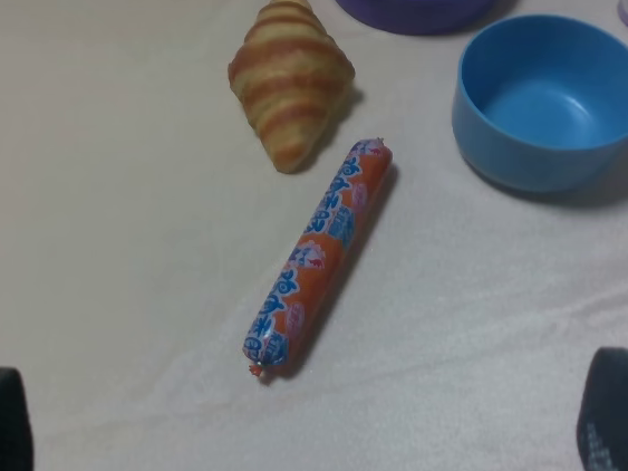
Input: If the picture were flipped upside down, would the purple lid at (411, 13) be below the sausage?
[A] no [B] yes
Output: [B]
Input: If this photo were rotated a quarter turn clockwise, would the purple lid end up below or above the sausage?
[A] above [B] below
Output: [B]
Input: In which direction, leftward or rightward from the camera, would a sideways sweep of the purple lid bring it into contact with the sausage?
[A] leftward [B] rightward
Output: [A]
